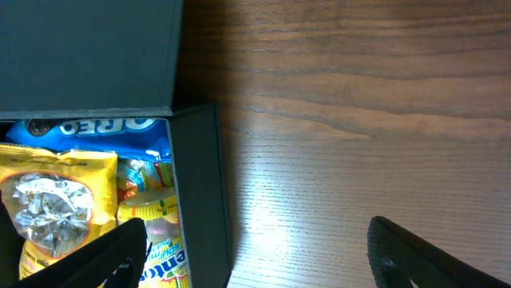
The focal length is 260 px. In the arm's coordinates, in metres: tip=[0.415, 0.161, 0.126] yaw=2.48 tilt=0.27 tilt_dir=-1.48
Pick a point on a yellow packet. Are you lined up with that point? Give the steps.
Yellow packet: at (57, 186)
Spot straight below the gripper: (283, 147)
Offset right in the picture: about -0.182 m
Offset up in the picture: about -0.029 m
Picture right, in the arm's axes = (cos(yaw), sin(yaw)) = (cos(2.48), sin(2.48)) = (-0.789, 0.614)
Picture up, in the arm's axes = (-sin(yaw), cos(yaw)) = (-0.614, -0.789)
Move = offset right * picture right + offset up * picture up = -0.182 * (-0.789, 0.614) + (-0.029) * (-0.614, -0.789) = (0.161, -0.089) m
Goal = tip + move = (0.415, 0.161) + (0.161, -0.089) = (0.576, 0.072) m
Distance to move = sqrt(0.161^2 + (-0.089)^2) = 0.184 m
Lined up (within 0.02 m)? 0.184 >= 0.02, so no
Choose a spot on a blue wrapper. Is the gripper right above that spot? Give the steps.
Blue wrapper: at (132, 136)
Spot straight below the gripper: (283, 147)
Offset right in the picture: about -0.115 m
Offset up in the picture: about 0.014 m
Picture right, in the arm's axes = (cos(yaw), sin(yaw)) = (cos(2.48), sin(2.48)) = (-0.789, 0.614)
Picture up, in the arm's axes = (-sin(yaw), cos(yaw)) = (-0.614, -0.789)
Move = offset right * picture right + offset up * picture up = -0.115 * (-0.789, 0.614) + 0.014 * (-0.614, -0.789) = (0.082, -0.082) m
Goal = tip + move = (0.415, 0.161) + (0.082, -0.082) = (0.497, 0.079) m
Distance to move = sqrt(0.082^2 + (-0.082)^2) = 0.116 m
Lined up (within 0.02 m)? 0.116 >= 0.02, so no
